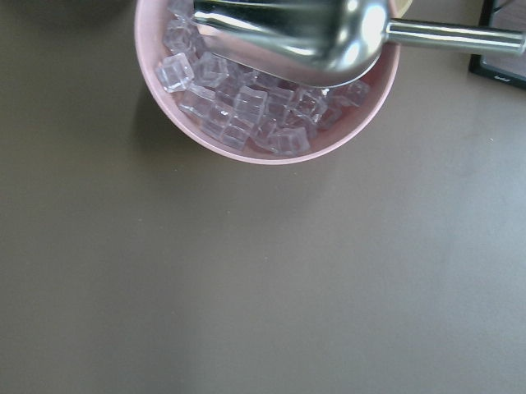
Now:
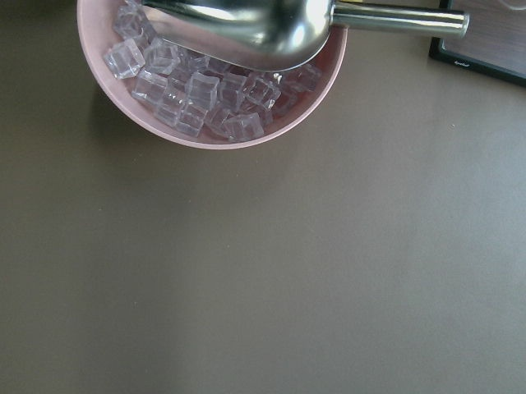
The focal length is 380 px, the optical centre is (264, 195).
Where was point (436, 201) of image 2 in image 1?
[473, 216]
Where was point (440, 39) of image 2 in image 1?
[481, 55]
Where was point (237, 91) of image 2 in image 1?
[285, 105]
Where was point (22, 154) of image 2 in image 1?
[65, 163]
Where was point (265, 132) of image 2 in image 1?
[310, 146]
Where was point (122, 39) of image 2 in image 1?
[170, 53]
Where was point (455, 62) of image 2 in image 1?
[495, 77]
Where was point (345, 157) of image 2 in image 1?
[384, 170]
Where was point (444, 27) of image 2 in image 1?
[502, 46]
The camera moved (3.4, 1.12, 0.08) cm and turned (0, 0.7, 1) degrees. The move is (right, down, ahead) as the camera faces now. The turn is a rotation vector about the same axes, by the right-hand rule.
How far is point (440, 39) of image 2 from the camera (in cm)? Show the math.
Same point in image 1: (481, 55)
Lens distortion: small
Without the rotation = (481, 55) rotated by (0, -0.7, -1) degrees = (472, 52)
Parallax in x = 472 − 440 = 32 px
Pixels from centre = 472 − 264 = 208 px
Depth = (focal length × move right − pixels from centre × move ahead) ÷ parallax = (380 × 3.4 − 208 × 0.08) ÷ 32 = (1292 − 16.64) ÷ 32 = 1275.36 ÷ 32 = 39.9 cm
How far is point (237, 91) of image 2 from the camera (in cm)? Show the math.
Same point in image 1: (285, 105)
Lens distortion: small
Without the rotation = (285, 105) rotated by (0, -0.7, -1) degrees = (279, 105)
Parallax in x = 279 − 237 = 42 px
Pixels from centre = 279 − 264 = 15 px
Depth = (focal length × move right − pixels from centre × move ahead) ÷ parallax = (380 × 3.4 − 15 × 0.08) ÷ 42 = (1292 − 1.2) ÷ 42 = 1290.8 ÷ 42 = 30.7 cm
